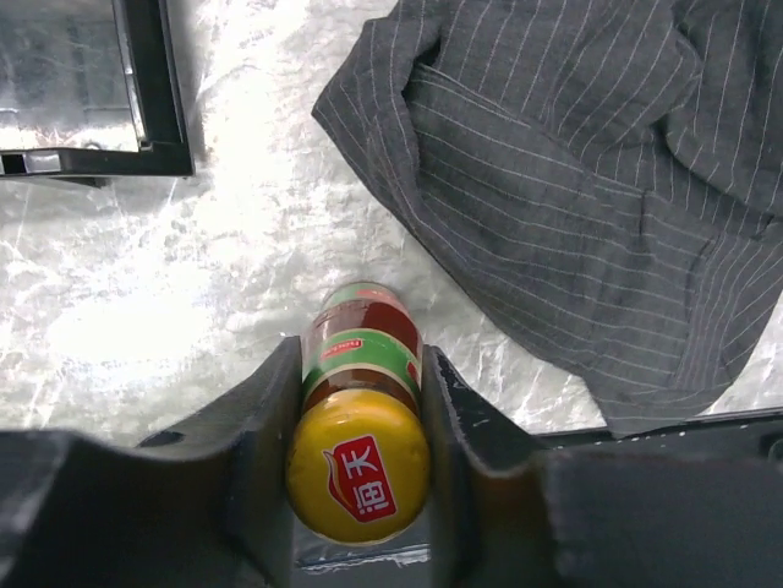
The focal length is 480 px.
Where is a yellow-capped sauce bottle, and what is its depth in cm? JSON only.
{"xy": [357, 478], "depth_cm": 9.5}
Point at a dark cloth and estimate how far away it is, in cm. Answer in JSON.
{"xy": [580, 153], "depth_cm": 27.8}
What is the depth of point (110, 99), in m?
0.243
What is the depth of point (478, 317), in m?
0.309
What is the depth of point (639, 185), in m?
0.287
